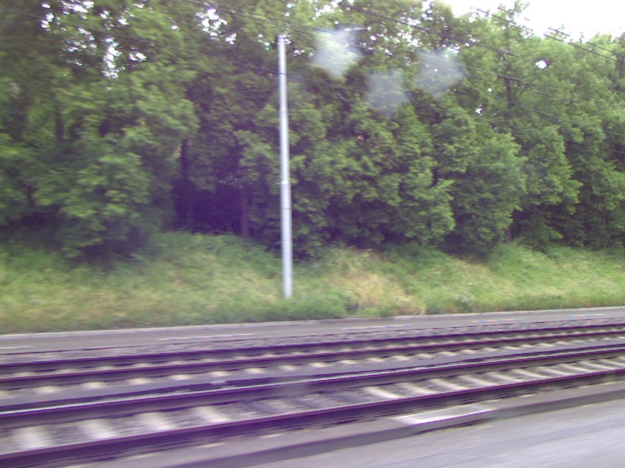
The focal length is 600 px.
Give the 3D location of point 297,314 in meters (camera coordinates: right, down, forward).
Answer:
(-0.62, 2.91, 22.44)

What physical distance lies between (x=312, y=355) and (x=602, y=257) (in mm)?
38898

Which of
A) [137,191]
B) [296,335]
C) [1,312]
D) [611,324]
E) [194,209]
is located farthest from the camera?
[194,209]

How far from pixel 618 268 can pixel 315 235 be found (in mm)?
23053

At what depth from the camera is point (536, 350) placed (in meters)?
11.0

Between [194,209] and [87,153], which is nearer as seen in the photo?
[87,153]

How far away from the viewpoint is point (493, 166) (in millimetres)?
33992

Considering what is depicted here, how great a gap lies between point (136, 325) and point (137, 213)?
536 centimetres

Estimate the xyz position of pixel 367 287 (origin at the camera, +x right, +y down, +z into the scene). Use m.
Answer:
(2.36, 2.28, 26.69)

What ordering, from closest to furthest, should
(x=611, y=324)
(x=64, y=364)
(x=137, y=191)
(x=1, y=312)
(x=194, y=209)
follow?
(x=64, y=364)
(x=1, y=312)
(x=611, y=324)
(x=137, y=191)
(x=194, y=209)

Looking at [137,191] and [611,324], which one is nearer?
[611,324]

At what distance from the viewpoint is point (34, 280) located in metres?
18.4

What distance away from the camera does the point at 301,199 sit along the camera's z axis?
1051 inches

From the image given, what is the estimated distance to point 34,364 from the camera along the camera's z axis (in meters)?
8.92

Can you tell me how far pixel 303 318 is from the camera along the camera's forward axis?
72.8 feet

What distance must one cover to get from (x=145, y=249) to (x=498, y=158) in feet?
65.3

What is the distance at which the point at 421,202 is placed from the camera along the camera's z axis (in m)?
31.0

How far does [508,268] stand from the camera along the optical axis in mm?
35540

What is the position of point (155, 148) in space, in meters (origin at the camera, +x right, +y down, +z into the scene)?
(-5.70, -2.98, 21.18)

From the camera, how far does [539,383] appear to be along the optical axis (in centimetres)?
827

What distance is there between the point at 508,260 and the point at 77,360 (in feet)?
101

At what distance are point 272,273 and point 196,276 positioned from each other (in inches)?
151

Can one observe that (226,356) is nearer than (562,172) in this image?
Yes
